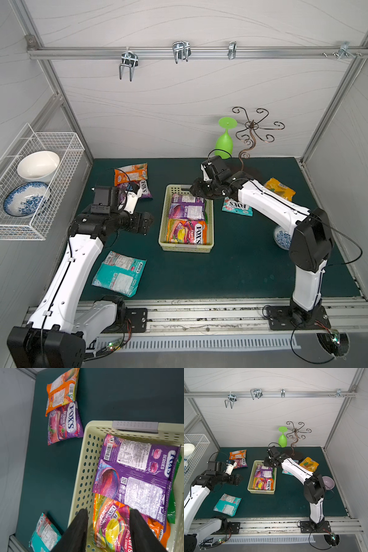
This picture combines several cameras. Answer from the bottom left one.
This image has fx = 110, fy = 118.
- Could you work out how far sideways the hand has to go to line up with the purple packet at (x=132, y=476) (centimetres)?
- About 4.9 centimetres right.
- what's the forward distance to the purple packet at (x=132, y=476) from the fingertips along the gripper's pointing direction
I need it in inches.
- 4.3 inches forward.
